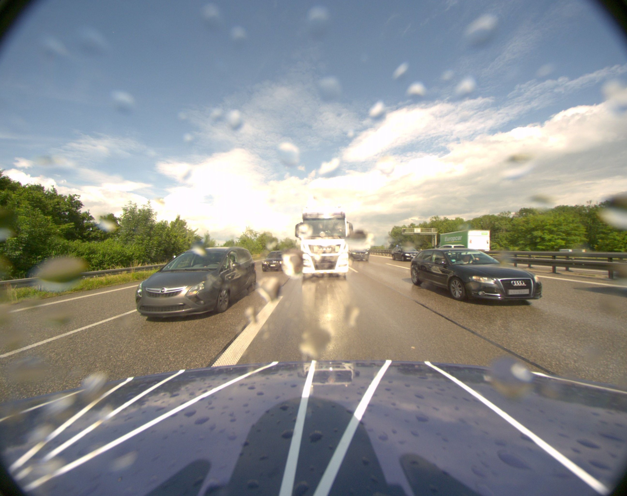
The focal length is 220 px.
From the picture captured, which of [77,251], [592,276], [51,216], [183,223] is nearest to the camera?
[592,276]

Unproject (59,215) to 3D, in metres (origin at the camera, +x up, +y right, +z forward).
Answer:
(2.86, -21.25, 18.35)

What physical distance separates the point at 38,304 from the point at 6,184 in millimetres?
14004

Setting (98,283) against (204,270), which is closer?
(204,270)

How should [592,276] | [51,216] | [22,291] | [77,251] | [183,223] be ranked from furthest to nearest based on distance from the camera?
1. [183,223]
2. [51,216]
3. [77,251]
4. [592,276]
5. [22,291]

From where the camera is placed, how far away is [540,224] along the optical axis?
4120 cm

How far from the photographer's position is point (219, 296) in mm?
5277

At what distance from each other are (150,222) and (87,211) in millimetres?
7890

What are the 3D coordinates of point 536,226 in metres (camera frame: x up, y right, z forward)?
(4.61, 42.66, 42.26)

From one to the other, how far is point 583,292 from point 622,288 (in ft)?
6.52

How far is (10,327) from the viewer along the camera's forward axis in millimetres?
5339

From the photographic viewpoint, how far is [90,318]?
5.78 m

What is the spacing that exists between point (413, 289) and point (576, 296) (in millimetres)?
4400

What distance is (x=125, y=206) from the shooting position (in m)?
17.5

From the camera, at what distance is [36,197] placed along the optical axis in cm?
1550

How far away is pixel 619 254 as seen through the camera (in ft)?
19.5

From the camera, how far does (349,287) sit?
9.14 meters

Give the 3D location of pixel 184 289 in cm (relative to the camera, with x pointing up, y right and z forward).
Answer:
(-82, -276, 468)

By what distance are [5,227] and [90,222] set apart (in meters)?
13.0

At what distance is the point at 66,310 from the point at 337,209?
427 inches

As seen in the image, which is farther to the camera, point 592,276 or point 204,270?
point 592,276

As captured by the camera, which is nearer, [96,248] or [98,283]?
[98,283]

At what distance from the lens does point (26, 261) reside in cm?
1068
